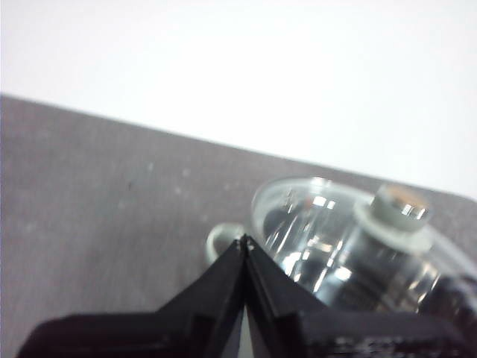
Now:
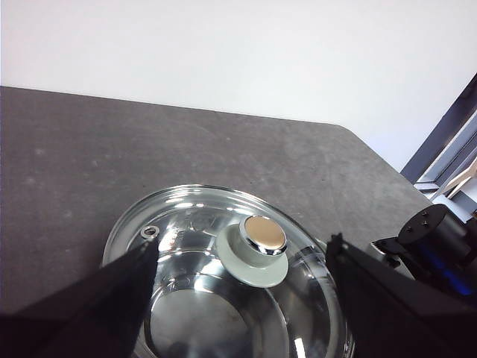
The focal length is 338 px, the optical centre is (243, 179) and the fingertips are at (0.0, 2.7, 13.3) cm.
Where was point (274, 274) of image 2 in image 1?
[418, 241]
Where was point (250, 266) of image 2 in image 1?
[393, 230]
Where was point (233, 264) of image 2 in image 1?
[376, 225]
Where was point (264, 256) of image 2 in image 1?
[409, 218]
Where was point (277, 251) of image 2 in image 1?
[421, 215]
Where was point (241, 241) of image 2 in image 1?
[384, 207]
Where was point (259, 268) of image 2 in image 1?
[402, 231]
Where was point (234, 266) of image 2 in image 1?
[377, 227]
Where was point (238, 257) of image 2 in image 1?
[380, 221]
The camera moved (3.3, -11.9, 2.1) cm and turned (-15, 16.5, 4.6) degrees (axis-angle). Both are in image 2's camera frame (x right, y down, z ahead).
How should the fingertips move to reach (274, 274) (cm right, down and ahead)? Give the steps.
In image 1: (418, 241)
Lens distortion: small
Without the rotation = (418, 241) rotated by (15, -16.5, -4.6) degrees = (307, 141)
Disparity in y = 141 - 274 = -133 px
Pixels from centre = 141 - 179 = -38 px
Depth = (focal length * move down - pixels from centre * move ahead) / disparity = (338 * (-11.9) - (-38) * 2.1) / (-133) = (-4022.2 - (-79.8)) / (-133) = -3942.4 / (-133) = 29.6 cm
Right of the camera = (x - centre x) * depth / focal length = (274 - 243) * 29.6 / 338 = 2.7 cm
Down from the camera = (y - centre y) * depth / focal length = (274 - 179) * 29.6 / 338 = 8.3 cm
From the fingertips = (right, down, depth) - fingertips = (2.7, 8.3, 29.6) - (0.0, 2.7, 13.3) = (2.7, 5.6, 16.3) cm
Between the fingers? no
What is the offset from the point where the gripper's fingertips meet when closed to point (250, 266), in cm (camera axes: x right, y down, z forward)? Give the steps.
In image 1: (393, 230)
Lens distortion: small
Without the rotation = (393, 230) rotated by (15, -16.5, -4.6) degrees = (286, 132)
Disparity in y = 132 - 266 = -134 px
Pixels from centre = 132 - 179 = -47 px
Depth = (focal length * move down - pixels from centre * move ahead) / disparity = (338 * (-11.9) - (-47) * 2.1) / (-134) = (-4022.2 - (-98.7)) / (-134) = -3923.5 / (-134) = 29.3 cm
Right of the camera = (x - centre x) * depth / focal length = (250 - 243) * 29.3 / 338 = 0.6 cm
Down from the camera = (y - centre y) * depth / focal length = (266 - 179) * 29.3 / 338 = 7.5 cm
From the fingertips = (right, down, depth) - fingertips = (0.6, 7.5, 29.3) - (0.0, 2.7, 13.3) = (0.6, 4.8, 16.0) cm
Between the fingers? no
